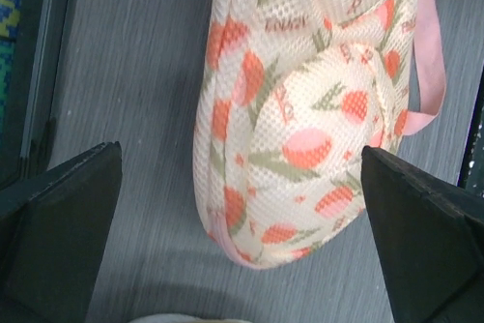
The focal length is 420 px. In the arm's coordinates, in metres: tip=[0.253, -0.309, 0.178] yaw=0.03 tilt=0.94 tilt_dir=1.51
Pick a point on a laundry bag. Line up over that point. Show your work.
Laundry bag: at (323, 14)
Spot straight below the gripper: (229, 148)
Error right in the image ~ 0.044 m
Error up in the image ~ 0.065 m
Image right, in the arm's axes = (cos(yaw), sin(yaw)) = (cos(0.03), sin(0.03)) = (1.000, 0.030)
Image up, in the arm's axes = (-sin(yaw), cos(yaw)) = (-0.030, 1.000)
Move = error right * image right + error up * image up = 0.044 * (1.000, 0.030) + 0.065 * (-0.030, 1.000) = (0.042, 0.066) m
New position = tip + move = (0.253, -0.309) + (0.042, 0.066) = (0.295, -0.243) m
Length of the move = sqrt(0.042**2 + 0.066**2) = 0.078 m
Lined up before the move (within 0.02 m)? 0.078 >= 0.02, so no
